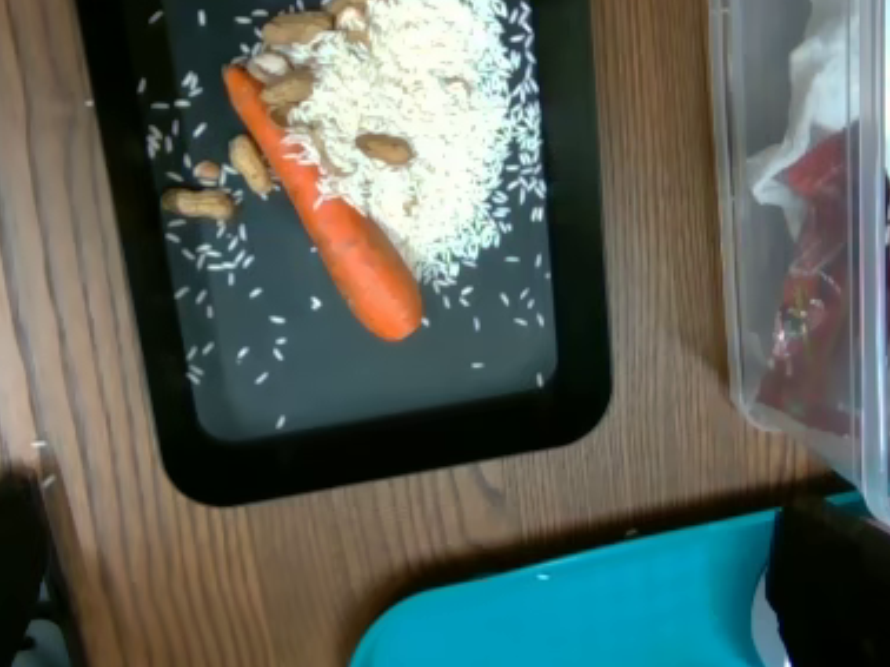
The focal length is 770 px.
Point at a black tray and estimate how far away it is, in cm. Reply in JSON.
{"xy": [368, 408], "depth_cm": 34.6}
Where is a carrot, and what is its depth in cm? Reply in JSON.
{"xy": [373, 279], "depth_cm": 31.2}
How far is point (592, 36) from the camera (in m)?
0.332
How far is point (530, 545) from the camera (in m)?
0.375
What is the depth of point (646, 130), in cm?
34.5
